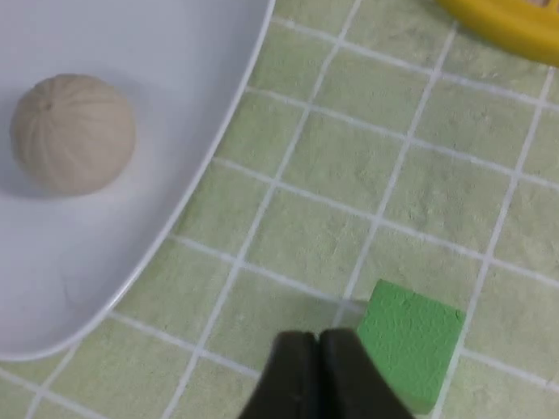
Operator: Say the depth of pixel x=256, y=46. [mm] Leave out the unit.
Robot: 328
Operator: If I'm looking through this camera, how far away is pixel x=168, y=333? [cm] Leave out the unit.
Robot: 30
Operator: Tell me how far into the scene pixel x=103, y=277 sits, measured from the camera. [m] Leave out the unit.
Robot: 0.31
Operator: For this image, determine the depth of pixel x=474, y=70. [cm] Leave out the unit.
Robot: 34
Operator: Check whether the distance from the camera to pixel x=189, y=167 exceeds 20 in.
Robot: no
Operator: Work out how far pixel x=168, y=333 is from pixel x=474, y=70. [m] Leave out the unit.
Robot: 0.18
